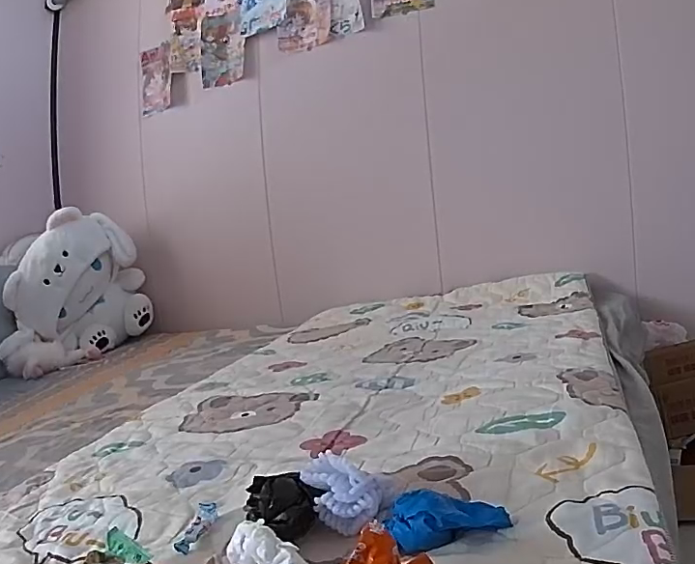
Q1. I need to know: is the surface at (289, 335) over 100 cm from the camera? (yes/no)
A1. Yes.

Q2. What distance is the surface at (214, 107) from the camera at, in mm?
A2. Around 2175 mm.

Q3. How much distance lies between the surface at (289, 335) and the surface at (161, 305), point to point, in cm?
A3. Around 93.1 cm.

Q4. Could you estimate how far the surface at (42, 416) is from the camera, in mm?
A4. Around 1391 mm.

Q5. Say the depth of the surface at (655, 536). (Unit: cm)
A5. Around 37.3 cm.

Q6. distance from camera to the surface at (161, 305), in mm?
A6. Around 2391 mm.

